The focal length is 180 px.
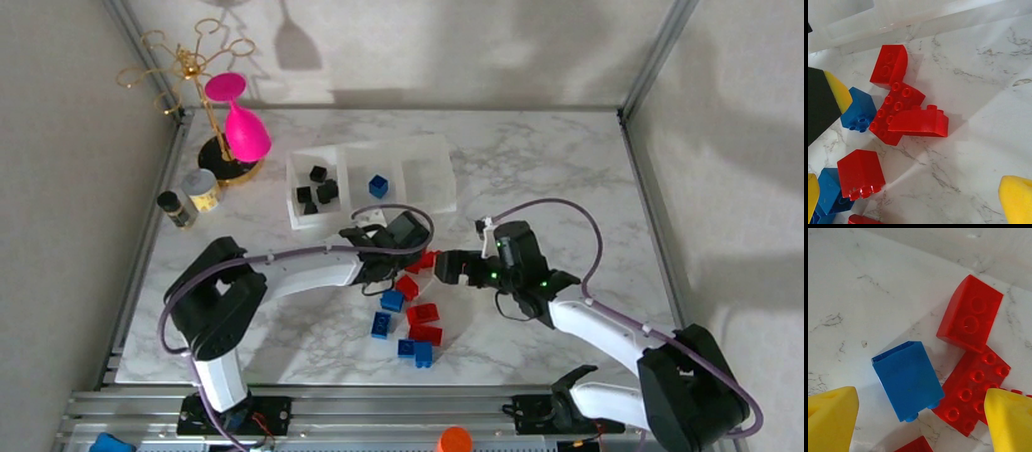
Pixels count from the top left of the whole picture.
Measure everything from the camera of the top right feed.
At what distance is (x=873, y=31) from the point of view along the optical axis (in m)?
0.222

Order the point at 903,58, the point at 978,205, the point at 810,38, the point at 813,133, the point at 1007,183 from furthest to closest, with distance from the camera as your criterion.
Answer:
the point at 810,38, the point at 903,58, the point at 978,205, the point at 813,133, the point at 1007,183

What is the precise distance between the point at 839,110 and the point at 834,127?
141 mm

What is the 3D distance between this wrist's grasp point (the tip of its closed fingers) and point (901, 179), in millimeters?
100

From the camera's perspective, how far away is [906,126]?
0.531ft

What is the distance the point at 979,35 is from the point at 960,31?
0.073 feet

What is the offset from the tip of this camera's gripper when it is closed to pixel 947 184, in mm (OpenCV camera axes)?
(30, 28, 71)

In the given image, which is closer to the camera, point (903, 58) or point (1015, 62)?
point (1015, 62)

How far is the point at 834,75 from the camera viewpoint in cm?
28.9

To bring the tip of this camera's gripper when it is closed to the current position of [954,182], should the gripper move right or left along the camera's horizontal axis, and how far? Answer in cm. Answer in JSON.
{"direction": "right", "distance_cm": 3.6}

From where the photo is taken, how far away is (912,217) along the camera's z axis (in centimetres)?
17.0

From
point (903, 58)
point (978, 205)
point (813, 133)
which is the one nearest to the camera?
point (813, 133)

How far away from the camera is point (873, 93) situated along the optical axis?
23.7cm

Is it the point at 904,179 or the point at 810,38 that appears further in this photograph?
the point at 810,38

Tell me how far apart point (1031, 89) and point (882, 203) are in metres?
0.176

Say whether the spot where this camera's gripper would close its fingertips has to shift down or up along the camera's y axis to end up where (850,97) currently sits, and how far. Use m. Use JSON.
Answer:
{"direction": "up", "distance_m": 0.049}

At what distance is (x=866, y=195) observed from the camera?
185 mm

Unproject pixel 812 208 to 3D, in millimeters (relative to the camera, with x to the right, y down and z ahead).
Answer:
(-53, 47, 85)

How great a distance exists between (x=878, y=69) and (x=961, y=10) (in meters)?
0.105

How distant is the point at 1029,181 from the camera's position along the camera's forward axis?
0.279 feet

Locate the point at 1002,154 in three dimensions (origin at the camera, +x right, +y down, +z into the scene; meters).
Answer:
(0.066, 0.034, 0.151)

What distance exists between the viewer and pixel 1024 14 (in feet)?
0.564

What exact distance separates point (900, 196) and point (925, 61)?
0.485 ft

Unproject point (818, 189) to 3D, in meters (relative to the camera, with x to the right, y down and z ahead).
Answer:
(-0.053, 0.040, 0.091)

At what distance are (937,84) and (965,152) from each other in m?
0.075

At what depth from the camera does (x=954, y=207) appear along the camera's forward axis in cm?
15.6

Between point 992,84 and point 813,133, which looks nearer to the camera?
point 813,133
